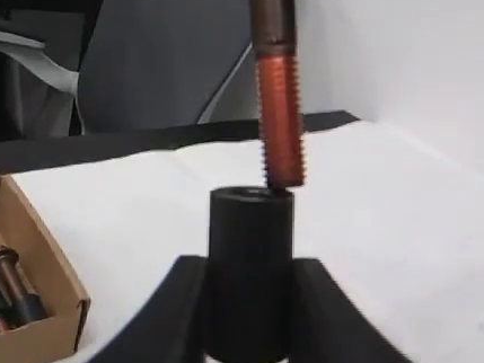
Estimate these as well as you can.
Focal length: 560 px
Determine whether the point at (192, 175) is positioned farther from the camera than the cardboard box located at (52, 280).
Yes.
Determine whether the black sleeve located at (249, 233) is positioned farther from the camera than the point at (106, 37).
No.
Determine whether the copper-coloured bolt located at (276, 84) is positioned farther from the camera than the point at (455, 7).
No.
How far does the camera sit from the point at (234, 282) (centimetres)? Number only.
11.0
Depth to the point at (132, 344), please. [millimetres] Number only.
82
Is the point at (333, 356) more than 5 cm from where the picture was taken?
Yes.
